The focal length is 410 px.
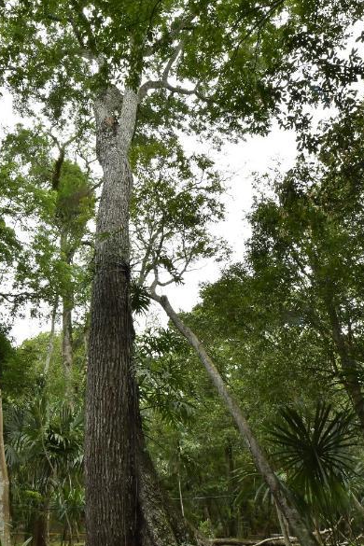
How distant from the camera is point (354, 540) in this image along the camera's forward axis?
30.8ft

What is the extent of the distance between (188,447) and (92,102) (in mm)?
13626

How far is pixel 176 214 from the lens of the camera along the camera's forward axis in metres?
9.09

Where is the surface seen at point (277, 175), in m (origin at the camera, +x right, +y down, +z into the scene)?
(1.98, -2.06, 8.58)

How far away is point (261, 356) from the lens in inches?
361

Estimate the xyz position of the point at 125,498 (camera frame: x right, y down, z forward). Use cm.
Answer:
(-59, 230, 436)

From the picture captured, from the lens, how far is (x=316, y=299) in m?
7.79

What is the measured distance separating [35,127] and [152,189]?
647 cm

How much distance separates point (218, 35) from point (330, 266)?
412 centimetres

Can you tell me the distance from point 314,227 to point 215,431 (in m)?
12.9

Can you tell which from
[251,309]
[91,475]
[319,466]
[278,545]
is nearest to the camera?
[91,475]

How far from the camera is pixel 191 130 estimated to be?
11.0 m

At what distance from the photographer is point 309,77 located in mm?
4541

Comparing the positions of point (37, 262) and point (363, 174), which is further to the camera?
point (37, 262)

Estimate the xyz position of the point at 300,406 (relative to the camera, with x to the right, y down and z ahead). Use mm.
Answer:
(2512, 2838, 9320)

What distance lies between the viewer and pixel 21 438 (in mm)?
8986

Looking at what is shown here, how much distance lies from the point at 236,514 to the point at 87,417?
55.9 ft

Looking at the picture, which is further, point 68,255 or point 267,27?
point 68,255

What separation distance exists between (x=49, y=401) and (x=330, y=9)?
9748 millimetres

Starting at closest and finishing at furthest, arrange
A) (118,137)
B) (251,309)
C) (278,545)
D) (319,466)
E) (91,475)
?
(91,475) < (319,466) < (118,137) < (251,309) < (278,545)

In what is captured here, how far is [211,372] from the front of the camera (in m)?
7.56

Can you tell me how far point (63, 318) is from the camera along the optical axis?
45.6 ft

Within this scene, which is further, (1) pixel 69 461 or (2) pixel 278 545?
(2) pixel 278 545
